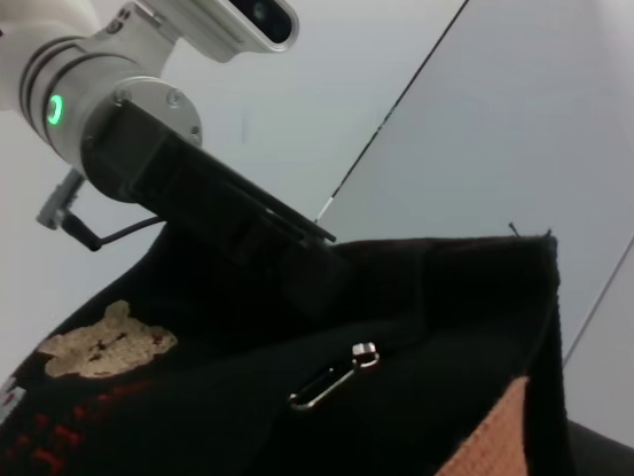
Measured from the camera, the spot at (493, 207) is 79.7 centimetres away.
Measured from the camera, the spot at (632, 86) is 76.8 centimetres away.
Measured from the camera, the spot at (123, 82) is 37.7 centimetres away.
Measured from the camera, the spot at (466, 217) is 81.1 centimetres away.
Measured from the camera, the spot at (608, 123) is 76.5 centimetres away.
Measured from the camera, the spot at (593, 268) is 68.3 centimetres away.
